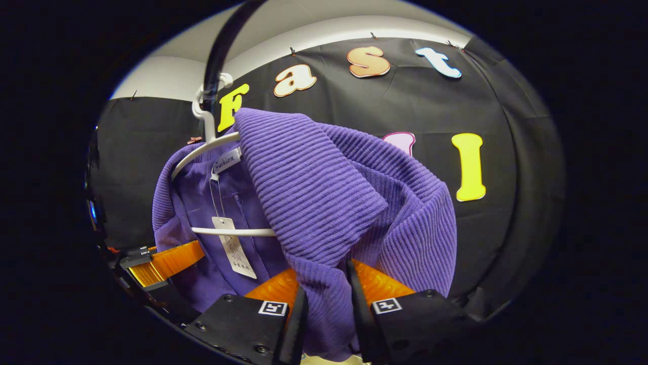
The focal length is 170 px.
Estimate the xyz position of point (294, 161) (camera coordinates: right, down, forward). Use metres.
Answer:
(-0.018, -0.016, 0.093)

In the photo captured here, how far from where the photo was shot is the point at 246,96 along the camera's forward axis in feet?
2.404

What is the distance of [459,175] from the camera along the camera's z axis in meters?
0.445

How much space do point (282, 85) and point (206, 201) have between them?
0.797 metres

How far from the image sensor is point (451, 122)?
439mm

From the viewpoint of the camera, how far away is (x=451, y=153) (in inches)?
17.82

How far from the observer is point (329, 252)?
0.087 meters

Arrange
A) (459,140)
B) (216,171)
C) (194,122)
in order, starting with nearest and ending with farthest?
(216,171) < (459,140) < (194,122)

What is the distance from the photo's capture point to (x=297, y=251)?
85 millimetres

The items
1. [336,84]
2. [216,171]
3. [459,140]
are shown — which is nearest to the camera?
[216,171]

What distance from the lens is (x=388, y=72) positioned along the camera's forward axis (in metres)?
0.506

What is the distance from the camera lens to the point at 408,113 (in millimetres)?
500

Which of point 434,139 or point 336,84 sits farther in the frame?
point 336,84

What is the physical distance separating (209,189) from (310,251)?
0.443ft

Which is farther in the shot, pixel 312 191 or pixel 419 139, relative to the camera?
pixel 419 139

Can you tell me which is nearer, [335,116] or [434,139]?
[434,139]

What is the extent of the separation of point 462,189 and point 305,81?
0.863m

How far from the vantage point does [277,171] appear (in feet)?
0.298

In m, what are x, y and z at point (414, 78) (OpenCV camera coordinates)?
(0.394, -0.535, 0.471)

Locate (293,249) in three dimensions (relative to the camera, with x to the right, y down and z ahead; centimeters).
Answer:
(-1.8, 4.1, 8.5)

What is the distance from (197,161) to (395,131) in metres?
0.588

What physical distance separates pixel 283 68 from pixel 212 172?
911mm

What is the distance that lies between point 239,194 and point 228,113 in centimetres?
96.4
